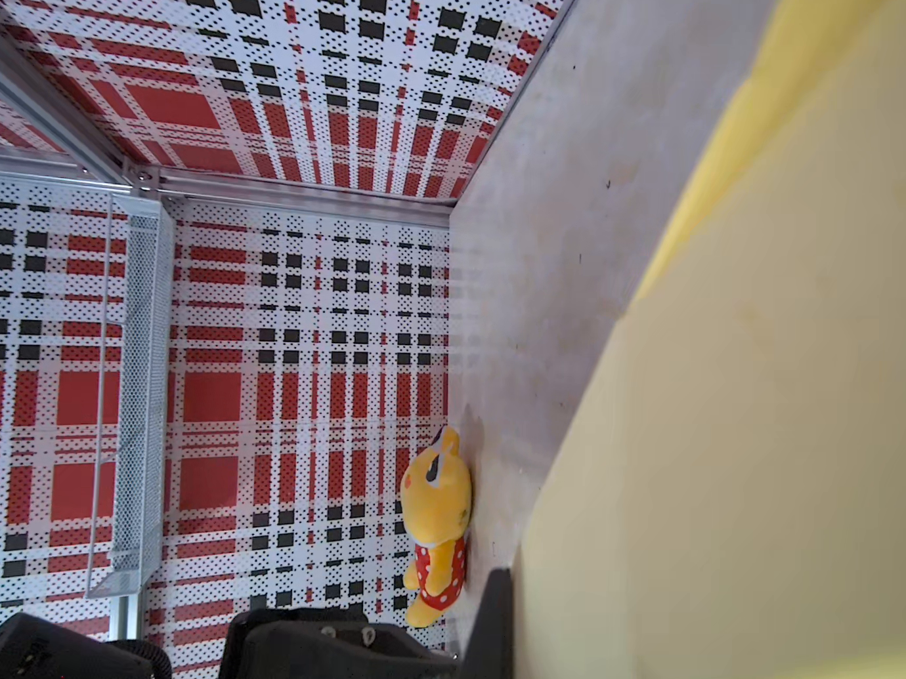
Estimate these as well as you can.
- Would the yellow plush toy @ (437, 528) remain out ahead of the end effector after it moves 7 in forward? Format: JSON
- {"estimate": true}
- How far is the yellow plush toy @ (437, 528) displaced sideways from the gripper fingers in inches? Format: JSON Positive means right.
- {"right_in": -3.0}
